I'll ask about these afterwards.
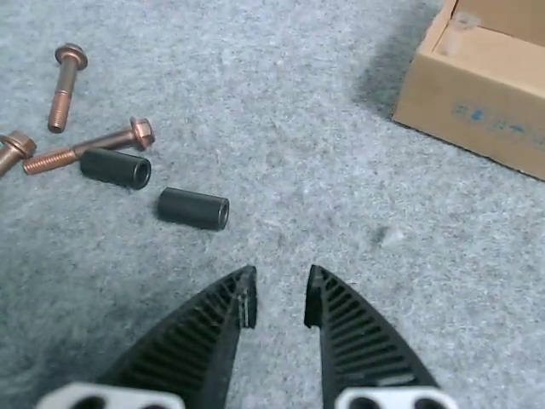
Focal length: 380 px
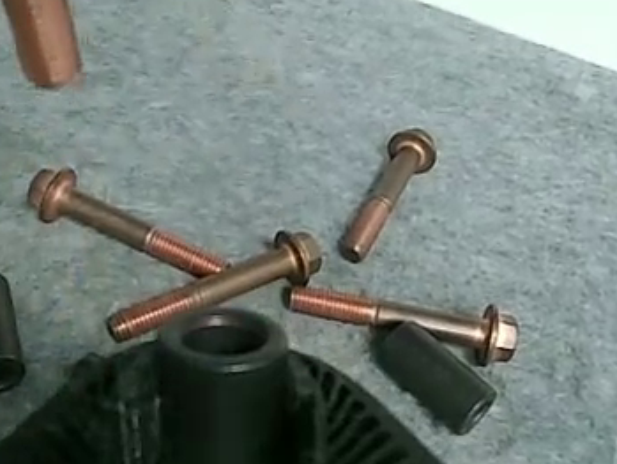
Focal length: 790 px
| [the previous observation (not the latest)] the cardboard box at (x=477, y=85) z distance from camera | 214 millimeters. |
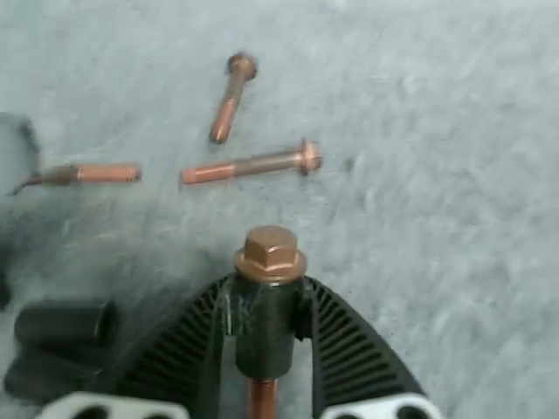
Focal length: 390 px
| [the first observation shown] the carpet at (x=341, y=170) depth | 235 millimeters. |
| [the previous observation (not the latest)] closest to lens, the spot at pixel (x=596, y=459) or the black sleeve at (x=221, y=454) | The black sleeve at (x=221, y=454). |
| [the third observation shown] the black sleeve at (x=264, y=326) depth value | 115 millimeters. |
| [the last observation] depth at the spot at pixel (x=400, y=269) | 174 millimeters. |
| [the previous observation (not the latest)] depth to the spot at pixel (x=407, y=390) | 248 millimeters. |
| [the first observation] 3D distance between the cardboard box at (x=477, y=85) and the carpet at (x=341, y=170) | 88 millimeters. |
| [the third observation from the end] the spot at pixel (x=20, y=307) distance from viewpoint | 179 millimeters. |
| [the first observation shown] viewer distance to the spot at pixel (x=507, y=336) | 181 millimeters. |
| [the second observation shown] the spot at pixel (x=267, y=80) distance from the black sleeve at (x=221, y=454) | 264 millimeters. |
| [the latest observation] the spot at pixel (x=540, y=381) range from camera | 143 millimeters. |
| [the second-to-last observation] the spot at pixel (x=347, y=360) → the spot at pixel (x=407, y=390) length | 20 millimeters. |
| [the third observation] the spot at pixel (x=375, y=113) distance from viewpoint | 244 millimeters. |
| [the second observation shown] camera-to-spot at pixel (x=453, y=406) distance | 241 millimeters. |
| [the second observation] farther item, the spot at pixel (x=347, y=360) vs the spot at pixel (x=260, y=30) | The spot at pixel (x=260, y=30). |
